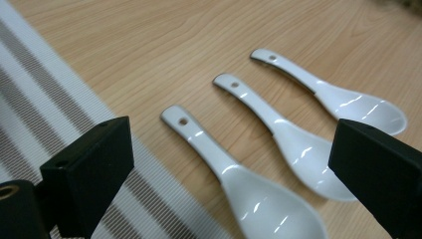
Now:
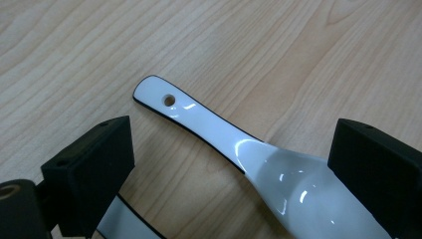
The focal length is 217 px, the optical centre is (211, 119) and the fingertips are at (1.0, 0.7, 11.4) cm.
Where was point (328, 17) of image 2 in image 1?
[352, 32]
